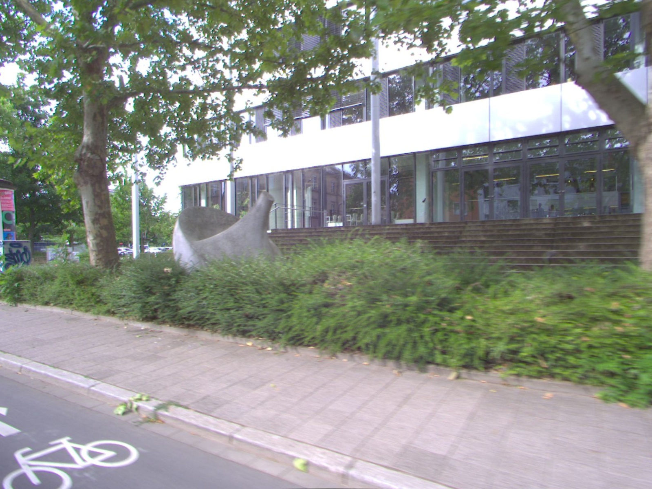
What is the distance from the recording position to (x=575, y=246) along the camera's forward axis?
967cm

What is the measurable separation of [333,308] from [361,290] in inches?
18.2

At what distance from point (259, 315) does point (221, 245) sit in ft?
7.89

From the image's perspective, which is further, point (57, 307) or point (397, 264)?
point (57, 307)

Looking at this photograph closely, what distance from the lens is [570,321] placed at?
3.94 metres

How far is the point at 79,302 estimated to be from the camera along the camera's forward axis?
846 centimetres

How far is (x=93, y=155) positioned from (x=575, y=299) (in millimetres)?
9318

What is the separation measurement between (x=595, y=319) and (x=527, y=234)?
25.2 ft

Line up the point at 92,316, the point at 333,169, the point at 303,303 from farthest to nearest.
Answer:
the point at 333,169 → the point at 92,316 → the point at 303,303

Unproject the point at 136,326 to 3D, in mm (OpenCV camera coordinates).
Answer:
(-3383, 1408, 7153)

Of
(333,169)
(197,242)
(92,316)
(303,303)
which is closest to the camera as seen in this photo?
(303,303)

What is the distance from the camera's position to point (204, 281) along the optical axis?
613 centimetres

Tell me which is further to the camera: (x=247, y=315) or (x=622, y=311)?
(x=247, y=315)

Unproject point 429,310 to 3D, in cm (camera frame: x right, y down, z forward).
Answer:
(117, 71, 447)

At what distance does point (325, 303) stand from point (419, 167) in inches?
589

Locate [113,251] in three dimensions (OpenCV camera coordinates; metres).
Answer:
(-4.91, 0.15, 9.28)

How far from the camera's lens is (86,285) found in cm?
838

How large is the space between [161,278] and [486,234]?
876 centimetres

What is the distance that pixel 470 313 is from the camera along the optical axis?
14.2 feet

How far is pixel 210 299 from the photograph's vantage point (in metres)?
6.18

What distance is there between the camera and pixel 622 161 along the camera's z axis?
67.5 ft

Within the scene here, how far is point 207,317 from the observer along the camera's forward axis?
19.8ft
